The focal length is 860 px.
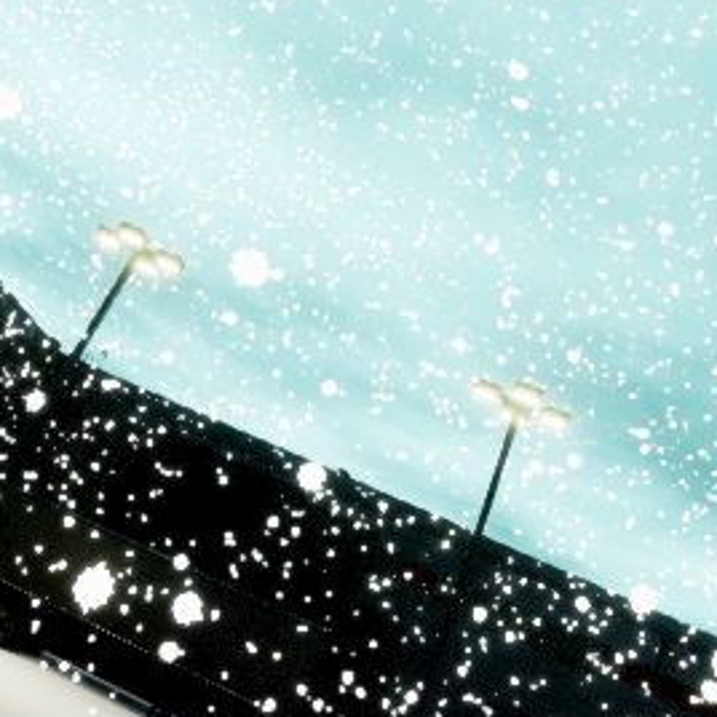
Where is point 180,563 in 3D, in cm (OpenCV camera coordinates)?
(-208, 226, 1087)

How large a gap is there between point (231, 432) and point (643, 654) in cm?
2218

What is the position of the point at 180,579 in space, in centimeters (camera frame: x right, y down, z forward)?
(-546, 643, 2868)

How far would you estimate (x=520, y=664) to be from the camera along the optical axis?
42813 millimetres

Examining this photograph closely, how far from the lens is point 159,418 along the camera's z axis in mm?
46048

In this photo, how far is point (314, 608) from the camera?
108ft

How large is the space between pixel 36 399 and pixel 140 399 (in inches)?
1530

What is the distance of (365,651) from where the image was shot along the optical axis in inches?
1284

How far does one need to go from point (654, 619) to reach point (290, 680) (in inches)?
878

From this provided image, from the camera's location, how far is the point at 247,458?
4549 centimetres

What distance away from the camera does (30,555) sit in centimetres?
2885

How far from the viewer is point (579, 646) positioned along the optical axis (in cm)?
4320

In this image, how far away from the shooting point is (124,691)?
101 feet

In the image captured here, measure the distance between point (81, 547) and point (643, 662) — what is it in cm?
2698

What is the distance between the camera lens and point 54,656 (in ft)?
102

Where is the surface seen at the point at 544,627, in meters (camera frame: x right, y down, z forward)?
(8.84, 12.00, 43.40)
